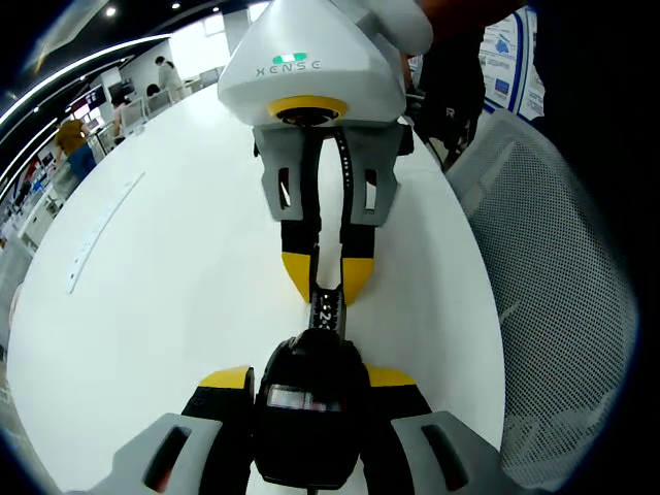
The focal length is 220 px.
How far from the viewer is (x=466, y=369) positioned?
0.134 meters

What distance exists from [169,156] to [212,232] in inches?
12.87

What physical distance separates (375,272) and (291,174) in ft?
0.364

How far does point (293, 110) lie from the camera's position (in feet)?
0.199

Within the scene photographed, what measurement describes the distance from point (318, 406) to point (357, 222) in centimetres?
10.5

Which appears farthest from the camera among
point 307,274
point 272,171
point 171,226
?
point 171,226

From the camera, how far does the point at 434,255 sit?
19.7 cm

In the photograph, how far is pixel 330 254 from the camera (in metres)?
0.202

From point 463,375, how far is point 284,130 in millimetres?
221

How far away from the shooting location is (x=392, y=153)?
109 millimetres

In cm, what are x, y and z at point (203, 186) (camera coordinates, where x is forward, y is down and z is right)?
(27.7, -11.0, -16.6)

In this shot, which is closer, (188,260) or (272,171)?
(272,171)

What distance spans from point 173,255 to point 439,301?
0.900 feet

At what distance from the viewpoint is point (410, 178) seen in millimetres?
268

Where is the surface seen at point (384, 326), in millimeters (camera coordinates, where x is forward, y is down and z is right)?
(162, 51, 52)

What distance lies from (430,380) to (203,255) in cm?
23.7

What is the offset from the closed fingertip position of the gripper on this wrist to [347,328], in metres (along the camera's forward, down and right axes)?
(0.047, -0.007, 0.019)

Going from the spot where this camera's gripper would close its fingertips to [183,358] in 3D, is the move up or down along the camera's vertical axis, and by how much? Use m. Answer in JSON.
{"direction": "down", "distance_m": 0.023}

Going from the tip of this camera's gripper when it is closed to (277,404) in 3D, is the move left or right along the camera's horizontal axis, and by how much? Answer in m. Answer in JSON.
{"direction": "left", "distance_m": 0.018}

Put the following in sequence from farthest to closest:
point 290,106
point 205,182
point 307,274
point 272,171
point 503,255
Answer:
point 205,182, point 503,255, point 307,274, point 272,171, point 290,106

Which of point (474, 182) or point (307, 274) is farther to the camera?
point (474, 182)

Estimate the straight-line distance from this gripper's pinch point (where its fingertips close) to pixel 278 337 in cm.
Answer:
5.5

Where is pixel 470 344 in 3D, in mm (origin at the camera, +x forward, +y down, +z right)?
(145, 71, 132)

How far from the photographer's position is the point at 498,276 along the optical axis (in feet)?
0.626

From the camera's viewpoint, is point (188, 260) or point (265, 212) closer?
point (188, 260)

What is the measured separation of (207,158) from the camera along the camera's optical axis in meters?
0.329

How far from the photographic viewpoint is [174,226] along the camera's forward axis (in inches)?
9.22
